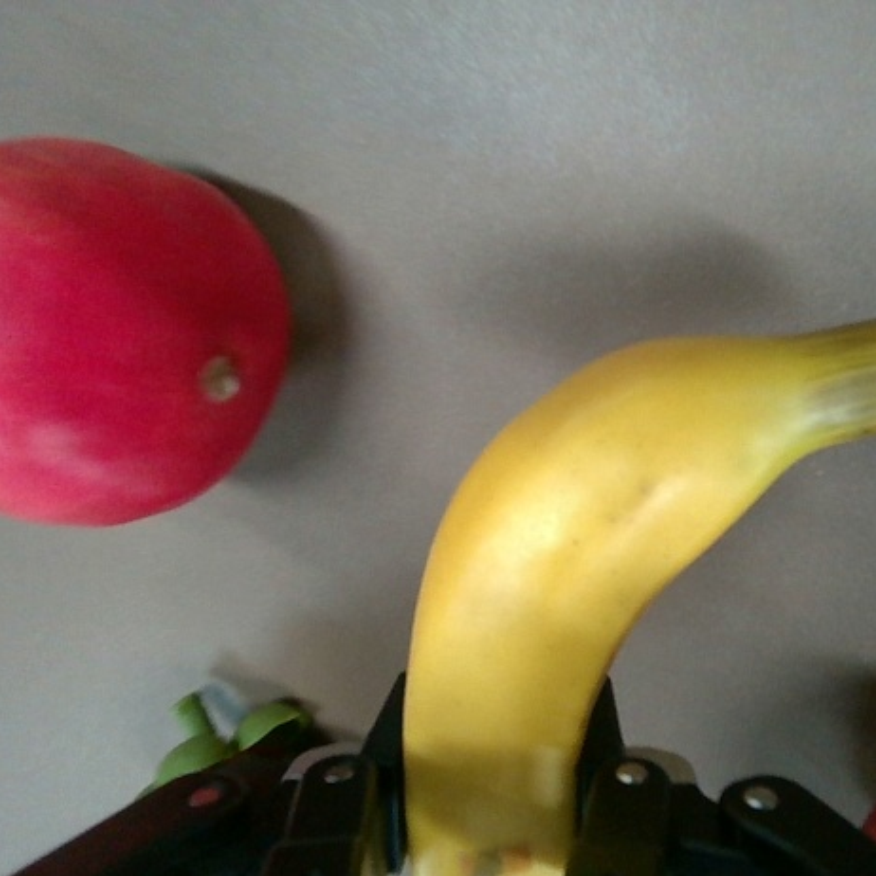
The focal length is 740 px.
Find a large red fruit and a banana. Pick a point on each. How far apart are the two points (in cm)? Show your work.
Large red fruit: at (90, 332), depth ≈ 11.8 cm
Banana: at (638, 531), depth ≈ 11.4 cm
Offset in the image plane ≈ 9.4 cm
Depth offset = 11.8 − 11.4 = 0.4 cm
Straight-line distance = √(offset in the image plane² + depth offset²) = √(9.4² + 0.4²) = 9.4 cm
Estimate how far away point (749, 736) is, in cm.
19.5
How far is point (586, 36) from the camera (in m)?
0.143
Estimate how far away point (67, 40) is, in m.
0.162
